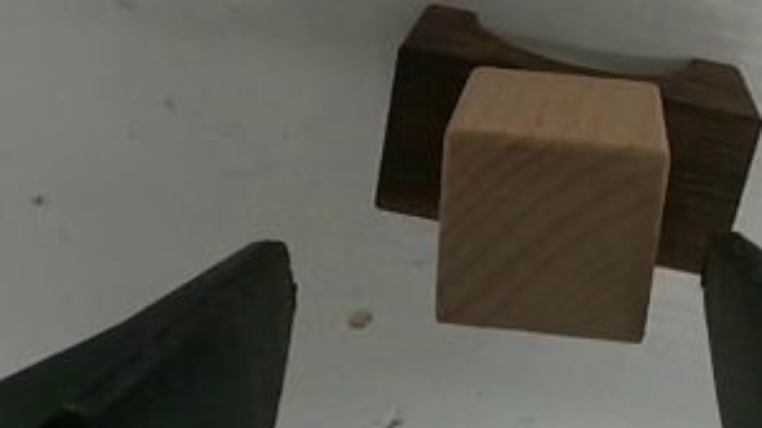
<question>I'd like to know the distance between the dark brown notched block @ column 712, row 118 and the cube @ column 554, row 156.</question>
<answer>3.9 centimeters</answer>
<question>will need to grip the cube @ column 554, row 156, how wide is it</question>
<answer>3.0 centimeters</answer>
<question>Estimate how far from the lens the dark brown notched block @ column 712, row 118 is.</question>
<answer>16.1 centimeters</answer>
